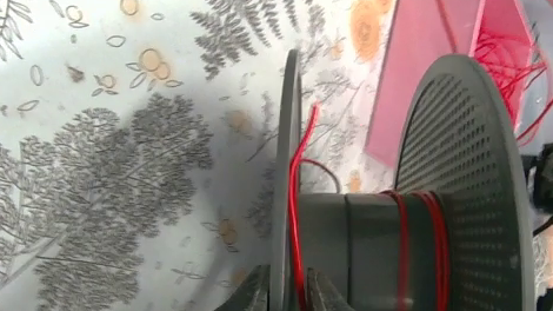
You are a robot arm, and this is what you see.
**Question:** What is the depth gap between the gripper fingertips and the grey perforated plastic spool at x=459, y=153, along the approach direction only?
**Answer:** 0.050 metres

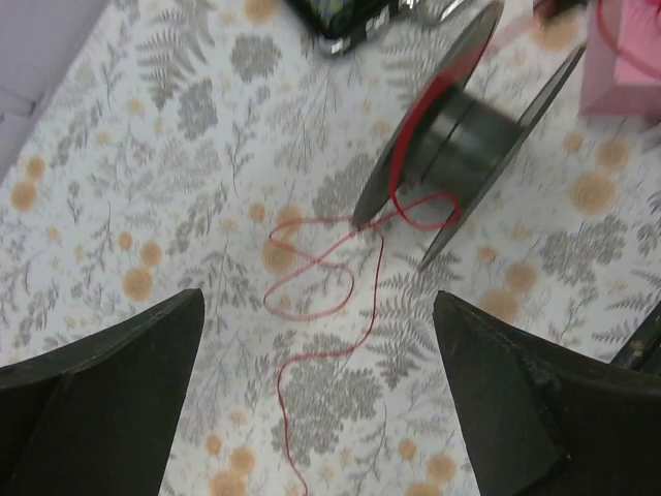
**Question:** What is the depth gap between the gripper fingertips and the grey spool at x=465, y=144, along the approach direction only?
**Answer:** 0.162 metres

